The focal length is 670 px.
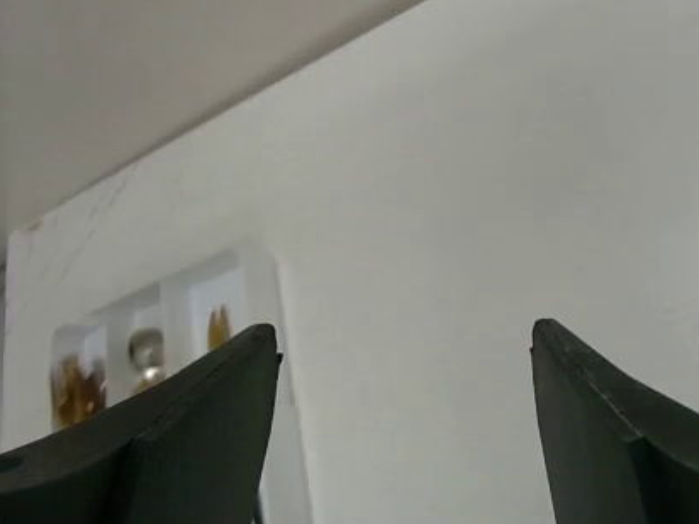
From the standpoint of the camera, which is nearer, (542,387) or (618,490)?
(618,490)

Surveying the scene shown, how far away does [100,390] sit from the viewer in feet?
2.189

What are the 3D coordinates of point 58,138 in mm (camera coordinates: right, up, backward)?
(-273, 117, -662)

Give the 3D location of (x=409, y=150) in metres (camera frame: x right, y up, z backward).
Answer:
(0.046, 0.084, -0.503)

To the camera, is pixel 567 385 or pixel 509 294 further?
pixel 509 294

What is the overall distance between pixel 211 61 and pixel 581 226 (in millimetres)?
343

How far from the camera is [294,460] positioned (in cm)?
51.3

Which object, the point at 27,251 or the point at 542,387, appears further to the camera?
the point at 27,251

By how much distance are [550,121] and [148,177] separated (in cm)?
42.6

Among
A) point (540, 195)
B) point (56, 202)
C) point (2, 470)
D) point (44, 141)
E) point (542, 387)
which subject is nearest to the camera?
point (2, 470)

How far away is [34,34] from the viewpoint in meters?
0.522

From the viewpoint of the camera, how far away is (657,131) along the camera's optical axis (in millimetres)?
390

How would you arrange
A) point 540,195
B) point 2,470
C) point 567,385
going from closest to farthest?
1. point 2,470
2. point 567,385
3. point 540,195

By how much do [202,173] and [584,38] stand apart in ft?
1.216

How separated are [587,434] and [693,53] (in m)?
0.372

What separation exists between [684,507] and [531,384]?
0.370 m

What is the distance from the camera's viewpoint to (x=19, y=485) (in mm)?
68

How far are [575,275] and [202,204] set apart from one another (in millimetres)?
366

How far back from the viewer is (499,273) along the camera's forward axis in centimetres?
44.0

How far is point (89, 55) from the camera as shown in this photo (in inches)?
21.68

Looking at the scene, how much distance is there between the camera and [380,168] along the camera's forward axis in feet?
1.697

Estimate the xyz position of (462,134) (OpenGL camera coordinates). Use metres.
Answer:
(0.082, 0.092, -0.477)

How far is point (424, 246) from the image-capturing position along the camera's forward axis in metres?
0.481
